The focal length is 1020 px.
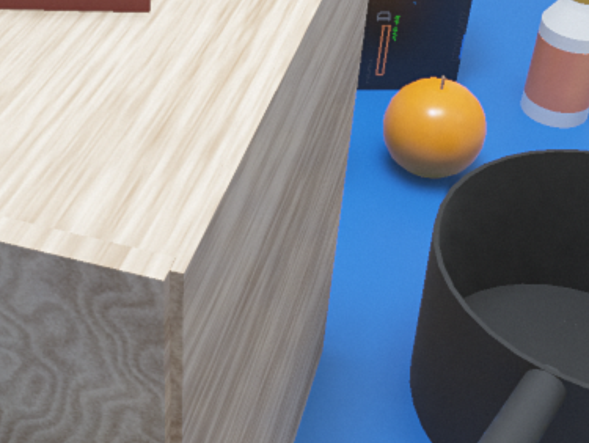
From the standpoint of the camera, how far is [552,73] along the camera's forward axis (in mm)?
833

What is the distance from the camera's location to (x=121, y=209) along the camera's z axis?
0.865 feet

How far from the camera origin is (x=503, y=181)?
2.096 ft

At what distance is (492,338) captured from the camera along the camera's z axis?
51.4cm

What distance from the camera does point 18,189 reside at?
0.875ft

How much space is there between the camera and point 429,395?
0.592m
